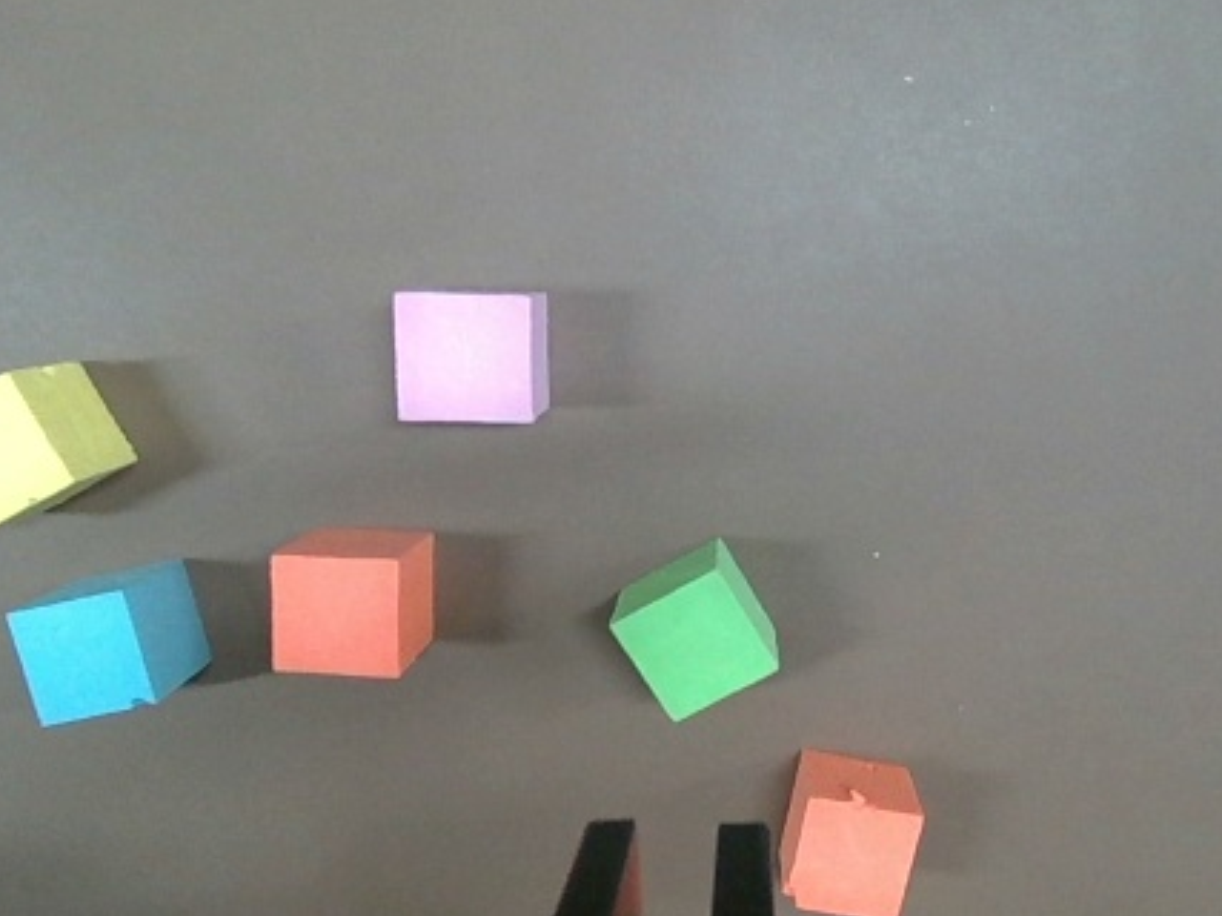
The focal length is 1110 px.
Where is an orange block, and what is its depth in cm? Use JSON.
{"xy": [353, 585], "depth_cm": 52.6}
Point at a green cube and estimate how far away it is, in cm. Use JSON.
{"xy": [696, 634], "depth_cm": 53.3}
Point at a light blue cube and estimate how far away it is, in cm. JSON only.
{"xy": [110, 642], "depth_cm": 52.9}
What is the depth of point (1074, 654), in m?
0.60
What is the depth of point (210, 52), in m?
0.54
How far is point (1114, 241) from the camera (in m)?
0.56
